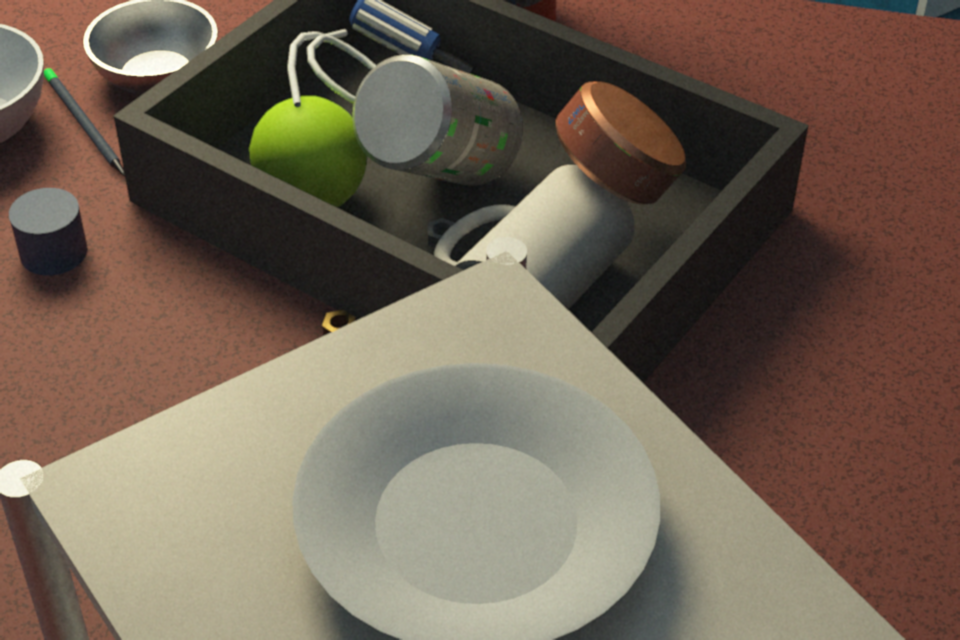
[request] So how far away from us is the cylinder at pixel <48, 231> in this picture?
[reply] about 42.7in
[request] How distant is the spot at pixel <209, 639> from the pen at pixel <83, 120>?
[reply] about 25.6in
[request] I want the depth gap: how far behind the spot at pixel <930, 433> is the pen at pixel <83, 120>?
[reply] about 7.7in
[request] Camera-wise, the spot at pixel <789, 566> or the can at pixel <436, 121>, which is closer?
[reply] the spot at pixel <789, 566>
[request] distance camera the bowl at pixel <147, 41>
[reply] about 50.4in
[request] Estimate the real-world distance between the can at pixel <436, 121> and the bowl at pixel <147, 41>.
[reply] about 12.8in
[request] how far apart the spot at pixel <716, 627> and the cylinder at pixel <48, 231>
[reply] about 23.4in
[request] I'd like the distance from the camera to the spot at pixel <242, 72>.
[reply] about 46.7in
